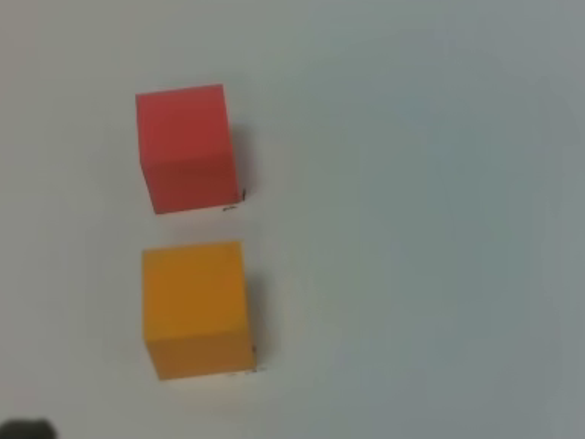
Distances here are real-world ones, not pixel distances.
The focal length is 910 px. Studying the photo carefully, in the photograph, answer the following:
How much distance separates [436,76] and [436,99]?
1.6 cm

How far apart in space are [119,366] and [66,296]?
44mm

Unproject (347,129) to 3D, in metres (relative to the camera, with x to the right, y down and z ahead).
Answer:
(0.027, -0.045, 0.453)

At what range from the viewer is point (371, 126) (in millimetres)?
453

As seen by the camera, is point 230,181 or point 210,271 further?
point 230,181

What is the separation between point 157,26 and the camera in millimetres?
500

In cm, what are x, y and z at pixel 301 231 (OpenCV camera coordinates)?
(0.4, 0.6, 42.0)

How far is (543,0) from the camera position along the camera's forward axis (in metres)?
0.497

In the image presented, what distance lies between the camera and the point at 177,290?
1.179 feet

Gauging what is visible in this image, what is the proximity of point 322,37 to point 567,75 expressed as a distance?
0.423 feet

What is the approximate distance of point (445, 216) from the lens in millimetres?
420

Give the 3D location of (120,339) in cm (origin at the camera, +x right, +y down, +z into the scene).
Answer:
(-7.3, 5.1, 39.3)

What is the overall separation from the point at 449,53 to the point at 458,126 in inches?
1.96

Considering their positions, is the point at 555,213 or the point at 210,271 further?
the point at 555,213

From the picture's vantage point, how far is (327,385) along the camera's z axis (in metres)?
0.376

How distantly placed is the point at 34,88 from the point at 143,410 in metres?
0.192

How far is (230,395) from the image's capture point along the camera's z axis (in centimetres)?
37.6

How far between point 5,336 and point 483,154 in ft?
0.765

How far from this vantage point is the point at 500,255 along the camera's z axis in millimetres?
406

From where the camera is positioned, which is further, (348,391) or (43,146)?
(43,146)

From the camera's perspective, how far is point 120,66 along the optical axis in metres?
0.485
